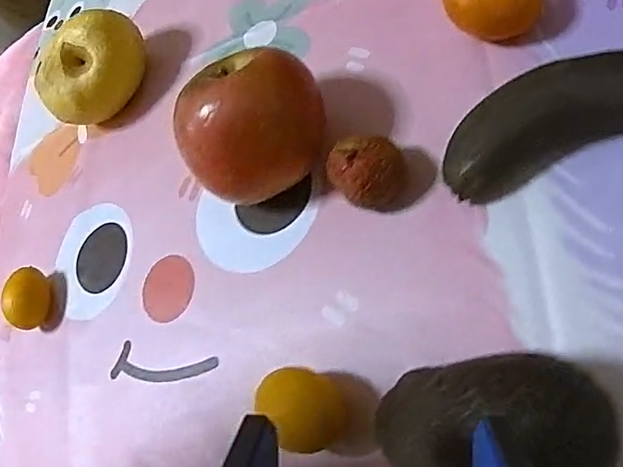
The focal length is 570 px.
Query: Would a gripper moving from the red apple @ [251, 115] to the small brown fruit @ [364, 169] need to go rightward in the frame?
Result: yes
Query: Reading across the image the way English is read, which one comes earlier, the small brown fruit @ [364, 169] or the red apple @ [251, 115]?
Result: the red apple
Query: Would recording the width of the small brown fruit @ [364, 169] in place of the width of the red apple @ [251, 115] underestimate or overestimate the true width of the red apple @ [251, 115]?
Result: underestimate
